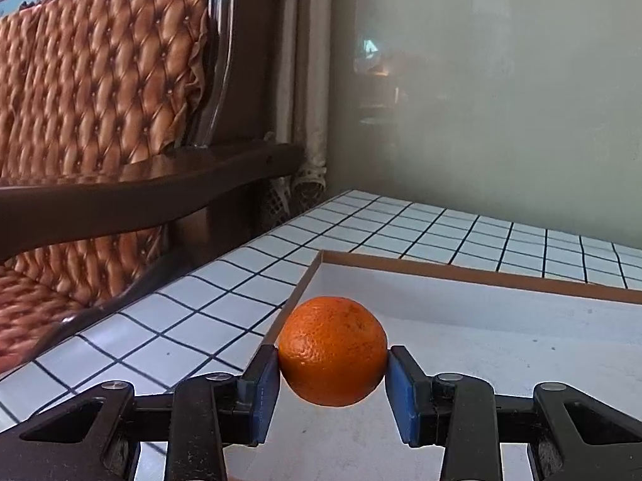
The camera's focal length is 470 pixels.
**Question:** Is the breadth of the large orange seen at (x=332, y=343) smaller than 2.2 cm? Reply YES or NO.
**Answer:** NO

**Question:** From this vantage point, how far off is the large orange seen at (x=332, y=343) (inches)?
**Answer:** about 5.2 in

